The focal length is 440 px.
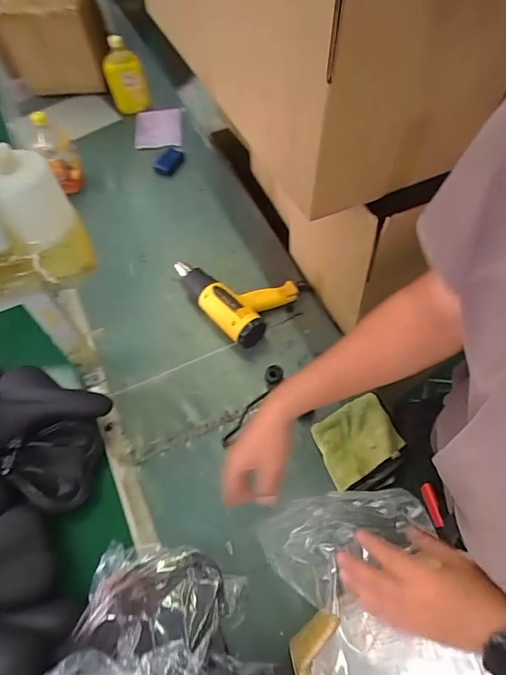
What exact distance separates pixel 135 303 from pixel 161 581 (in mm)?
575

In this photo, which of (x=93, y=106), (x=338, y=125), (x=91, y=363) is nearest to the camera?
(x=338, y=125)

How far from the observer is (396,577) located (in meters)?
0.477

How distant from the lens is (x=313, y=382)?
0.543 meters

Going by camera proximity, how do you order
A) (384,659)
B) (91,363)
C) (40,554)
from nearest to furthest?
(384,659) < (40,554) < (91,363)

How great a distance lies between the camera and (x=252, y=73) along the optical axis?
46.0 centimetres

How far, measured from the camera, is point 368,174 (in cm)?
62.8

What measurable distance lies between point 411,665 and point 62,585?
55.4 cm

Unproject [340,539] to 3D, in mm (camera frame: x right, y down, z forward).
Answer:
(129, 299, 639)

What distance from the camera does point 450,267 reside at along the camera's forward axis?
1.313 feet

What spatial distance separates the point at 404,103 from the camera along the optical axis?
56.1cm

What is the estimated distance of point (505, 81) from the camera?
59.0 centimetres

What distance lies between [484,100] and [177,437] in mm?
731

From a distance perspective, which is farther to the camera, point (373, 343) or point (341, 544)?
point (341, 544)

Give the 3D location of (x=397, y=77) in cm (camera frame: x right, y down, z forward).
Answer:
(17.1, -30.6, 52.4)

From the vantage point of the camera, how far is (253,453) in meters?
0.579

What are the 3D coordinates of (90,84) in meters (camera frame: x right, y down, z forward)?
(-0.602, -0.936, 1.637)

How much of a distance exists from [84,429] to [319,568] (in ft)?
1.590

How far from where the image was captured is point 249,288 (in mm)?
1070

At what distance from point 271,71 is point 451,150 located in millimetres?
328

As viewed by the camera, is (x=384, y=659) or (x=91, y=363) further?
(x=91, y=363)

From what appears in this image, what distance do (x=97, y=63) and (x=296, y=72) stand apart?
4.309 feet

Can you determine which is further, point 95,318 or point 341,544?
point 95,318
